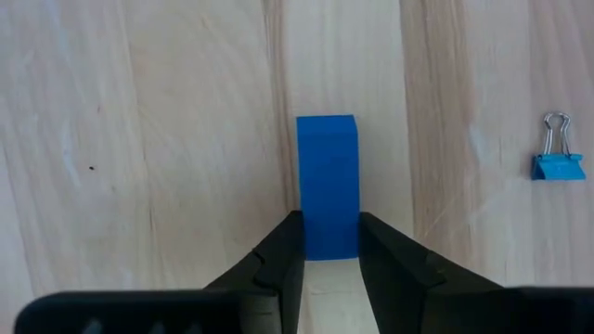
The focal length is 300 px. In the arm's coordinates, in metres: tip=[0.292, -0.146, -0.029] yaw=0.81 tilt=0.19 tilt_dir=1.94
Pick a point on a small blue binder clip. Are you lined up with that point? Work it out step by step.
Small blue binder clip: at (559, 160)
Where the gripper would land: (327, 222)
Gap right in the image ≈ 0.068 m
Gap up in the image ≈ 0.024 m
Image right, in the arm's axes = (cos(yaw), sin(yaw)) = (cos(0.81), sin(0.81)) = (0.689, 0.724)
Image up, in the arm's axes = (-sin(yaw), cos(yaw)) = (-0.724, 0.689)
Move = gap right * image right + gap up * image up = 0.068 * (0.689, 0.724) + 0.024 * (-0.724, 0.689) = (0.029, 0.066) m
New position = tip + move = (0.292, -0.146) + (0.029, 0.066) = (0.321, -0.080) m
Distance to move = sqrt(0.029^2 + 0.066^2) = 0.072 m
Lined up (within 0.02 m)? 0.072 >= 0.02, so no
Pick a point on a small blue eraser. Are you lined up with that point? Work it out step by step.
Small blue eraser: at (327, 176)
Where the gripper would land: (327, 222)
Gap right in the image ≈ -0.003 m
Gap up in the image ≈ 0.021 m
Image right, in the arm's axes = (cos(yaw), sin(yaw)) = (cos(0.81), sin(0.81)) = (0.689, 0.724)
Image up, in the arm's axes = (-sin(yaw), cos(yaw)) = (-0.724, 0.689)
Move = gap right * image right + gap up * image up = -0.003 * (0.689, 0.724) + 0.021 * (-0.724, 0.689) = (-0.017, 0.012) m
New position = tip + move = (0.292, -0.146) + (-0.017, 0.012) = (0.275, -0.134) m
Distance to move = sqrt((-0.017)^2 + 0.012^2) = 0.021 m
Lined up (within 0.02 m)? 0.021 >= 0.02, so no
